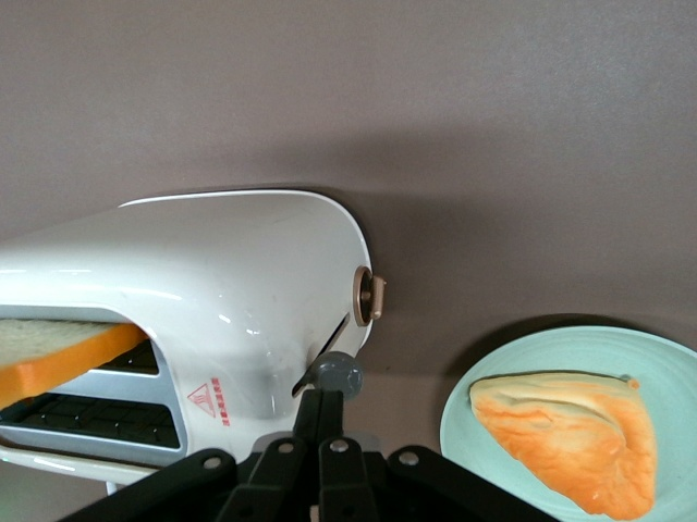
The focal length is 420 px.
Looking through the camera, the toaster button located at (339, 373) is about 18.0 cm away.
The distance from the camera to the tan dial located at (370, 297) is 27.2 cm.
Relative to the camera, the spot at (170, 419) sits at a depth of 21.8 cm.
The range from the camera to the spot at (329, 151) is 29.3 cm.
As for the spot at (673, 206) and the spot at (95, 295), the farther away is the spot at (673, 206).
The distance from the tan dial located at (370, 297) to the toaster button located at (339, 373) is 9.7 cm.
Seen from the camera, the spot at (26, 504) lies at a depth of 55.1 cm.
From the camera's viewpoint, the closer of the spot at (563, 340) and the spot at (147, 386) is the spot at (147, 386).
